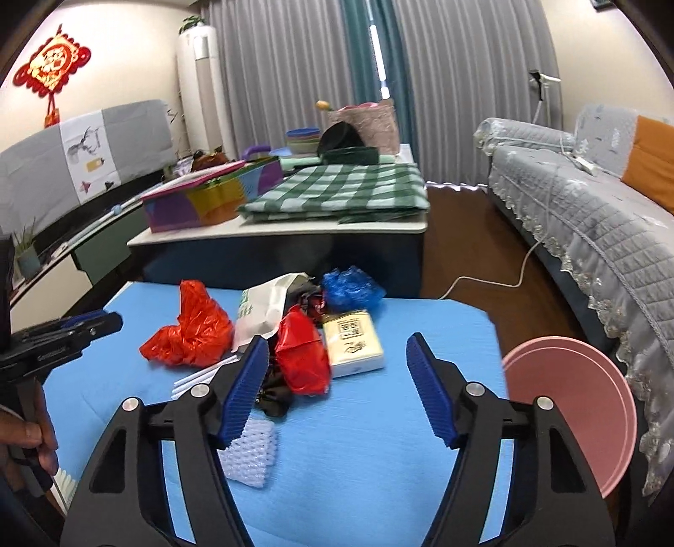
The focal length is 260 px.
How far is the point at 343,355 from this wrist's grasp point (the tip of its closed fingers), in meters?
0.117

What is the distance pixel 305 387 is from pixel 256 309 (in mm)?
101

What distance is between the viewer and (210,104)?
152.0 cm

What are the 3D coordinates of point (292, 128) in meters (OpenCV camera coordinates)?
(-0.380, -1.255, 1.926)

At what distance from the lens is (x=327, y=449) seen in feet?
0.598

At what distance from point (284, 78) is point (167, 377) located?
2289 mm

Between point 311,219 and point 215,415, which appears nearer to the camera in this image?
point 215,415

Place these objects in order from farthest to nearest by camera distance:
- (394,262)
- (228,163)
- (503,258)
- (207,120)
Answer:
(207,120) → (503,258) → (228,163) → (394,262)

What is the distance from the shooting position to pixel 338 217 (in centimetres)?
32.7

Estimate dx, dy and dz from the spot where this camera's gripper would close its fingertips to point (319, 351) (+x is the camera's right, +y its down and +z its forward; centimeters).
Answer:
(-1.7, 3.4, 10.7)

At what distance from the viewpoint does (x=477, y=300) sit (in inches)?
29.24

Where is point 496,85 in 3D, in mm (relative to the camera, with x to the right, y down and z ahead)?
(1246, -1495, 1308)

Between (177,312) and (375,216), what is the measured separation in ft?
1.132

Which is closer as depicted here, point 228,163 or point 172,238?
point 172,238

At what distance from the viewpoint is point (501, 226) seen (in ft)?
3.840

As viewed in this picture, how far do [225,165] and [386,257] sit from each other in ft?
1.284

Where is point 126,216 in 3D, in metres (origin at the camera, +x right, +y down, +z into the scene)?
(-1.161, -0.331, 1.052)

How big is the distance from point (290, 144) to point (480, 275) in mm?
816

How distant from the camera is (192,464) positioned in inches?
1.67

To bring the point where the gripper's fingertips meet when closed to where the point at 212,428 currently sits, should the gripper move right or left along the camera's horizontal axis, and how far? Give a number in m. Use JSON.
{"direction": "left", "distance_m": 0.037}

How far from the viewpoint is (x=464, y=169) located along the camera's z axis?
5.896 ft

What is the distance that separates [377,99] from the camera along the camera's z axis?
5.369ft

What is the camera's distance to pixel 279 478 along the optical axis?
0.160 m

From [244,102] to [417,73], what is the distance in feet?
4.902

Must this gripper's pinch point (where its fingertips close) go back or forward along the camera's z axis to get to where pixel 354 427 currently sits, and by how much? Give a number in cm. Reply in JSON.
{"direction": "forward", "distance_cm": 6.8}

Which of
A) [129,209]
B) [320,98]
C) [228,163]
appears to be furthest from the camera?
[320,98]
